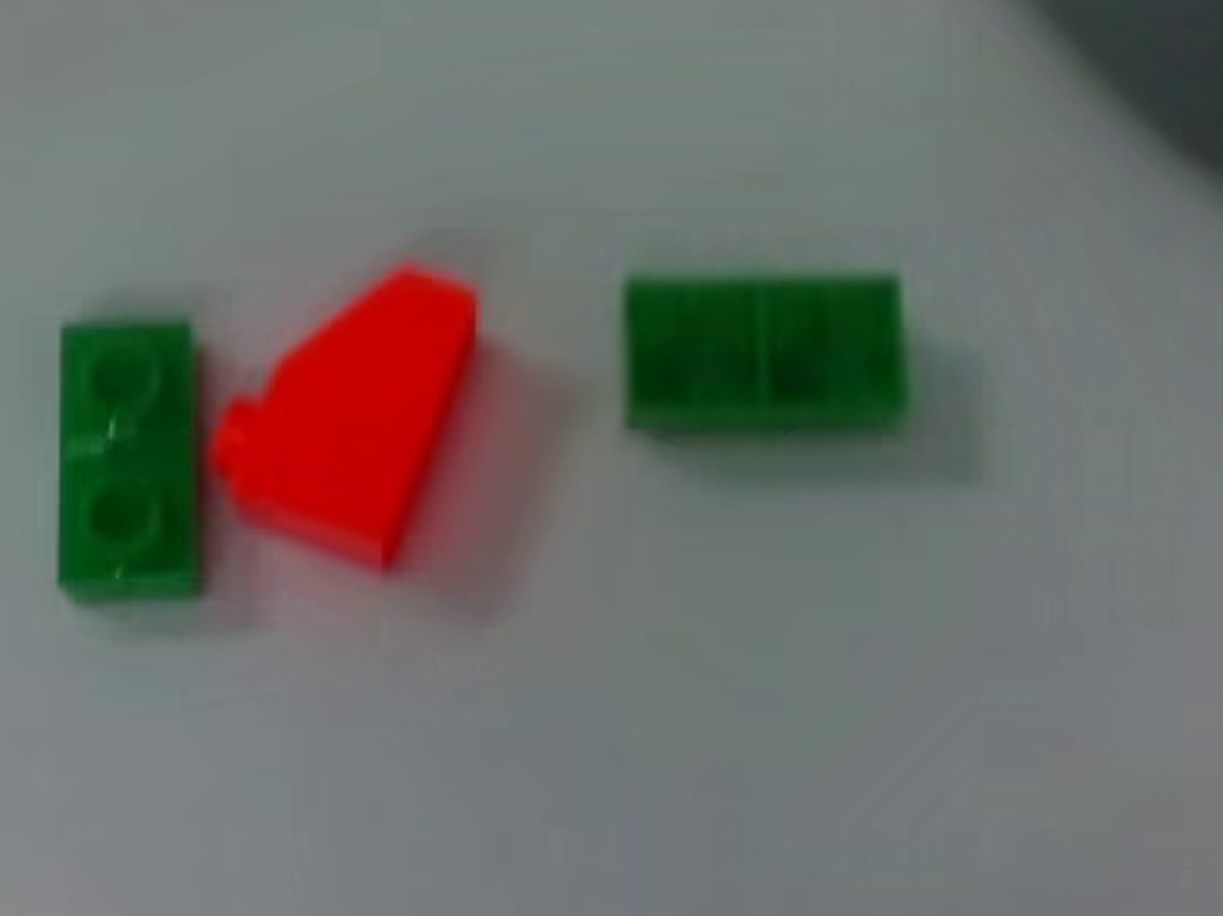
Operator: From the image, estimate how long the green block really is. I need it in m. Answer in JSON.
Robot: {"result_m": 0.03}
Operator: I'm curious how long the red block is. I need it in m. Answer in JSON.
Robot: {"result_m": 0.03}
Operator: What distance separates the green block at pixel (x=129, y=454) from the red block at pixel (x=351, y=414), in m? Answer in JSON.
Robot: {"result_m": 0.03}
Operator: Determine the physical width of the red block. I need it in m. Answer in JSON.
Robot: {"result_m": 0.02}
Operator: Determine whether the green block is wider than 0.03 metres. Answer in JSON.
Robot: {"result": false}
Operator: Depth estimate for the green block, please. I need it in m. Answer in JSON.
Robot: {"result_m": 0.22}
